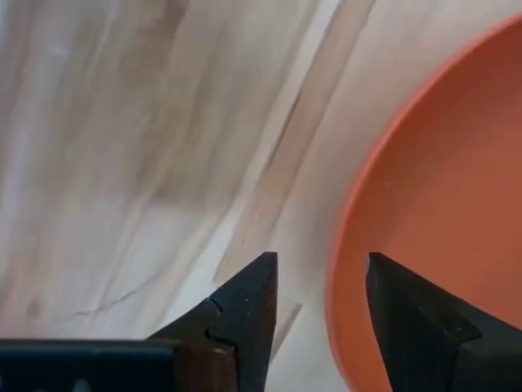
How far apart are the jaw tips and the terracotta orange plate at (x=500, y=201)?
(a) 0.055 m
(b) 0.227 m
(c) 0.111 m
c
